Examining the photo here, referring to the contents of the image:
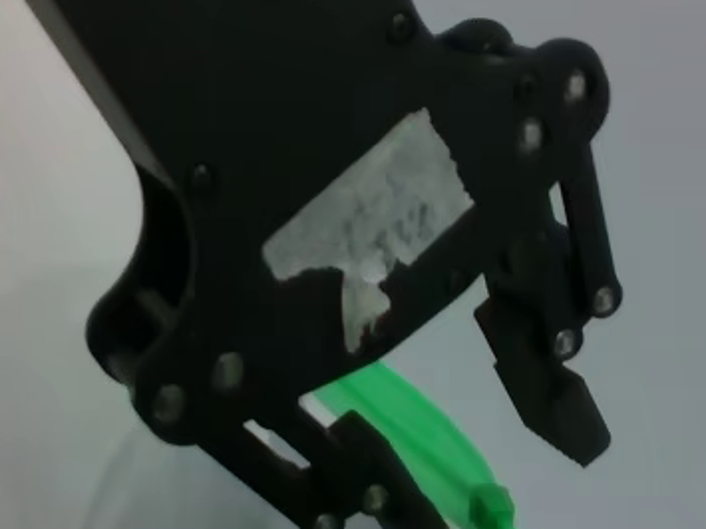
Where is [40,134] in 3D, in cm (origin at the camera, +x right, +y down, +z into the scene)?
(-10.3, -4.3, 39.4)

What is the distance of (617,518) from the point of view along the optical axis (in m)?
0.44

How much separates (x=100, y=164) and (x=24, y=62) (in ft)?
0.14

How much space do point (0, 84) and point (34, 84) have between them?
0.01 meters

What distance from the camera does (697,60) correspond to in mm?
471

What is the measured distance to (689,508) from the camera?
43.0cm

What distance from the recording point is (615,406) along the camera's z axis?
45.3 centimetres

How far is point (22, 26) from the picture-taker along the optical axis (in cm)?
40.8

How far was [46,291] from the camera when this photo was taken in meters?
0.37

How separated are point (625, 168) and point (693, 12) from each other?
0.06 metres

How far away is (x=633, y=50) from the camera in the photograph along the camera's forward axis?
1.591ft

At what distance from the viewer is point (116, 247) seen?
40.1 centimetres

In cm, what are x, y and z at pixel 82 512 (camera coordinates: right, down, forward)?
(-7.9, 7.2, 34.6)

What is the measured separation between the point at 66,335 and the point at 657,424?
0.706 ft

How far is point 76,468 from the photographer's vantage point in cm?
35.1

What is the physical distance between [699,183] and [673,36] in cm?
6.1

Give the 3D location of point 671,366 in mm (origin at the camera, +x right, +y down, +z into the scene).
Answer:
(115, 37, 446)
